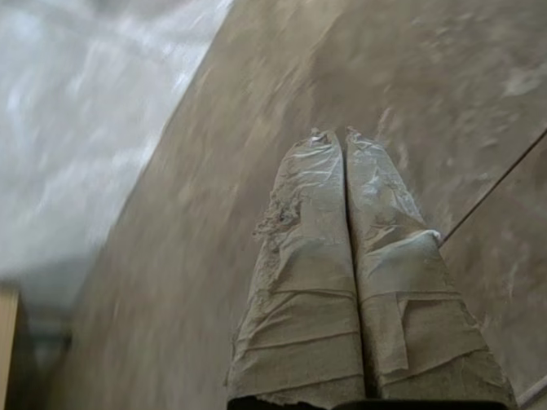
> Can you tell how far the brown marble floor located at x=423, y=9 is from the camera? Reply in plain English.
That's 331 millimetres.
> Taking depth into account, what's the distance between pixel x=170, y=107 and pixel x=52, y=121? Reply in plain English.
Just about 145 millimetres.
> At what distance from the camera does pixel x=69, y=50 appear? Reply in plain English.
It's about 600 millimetres away.
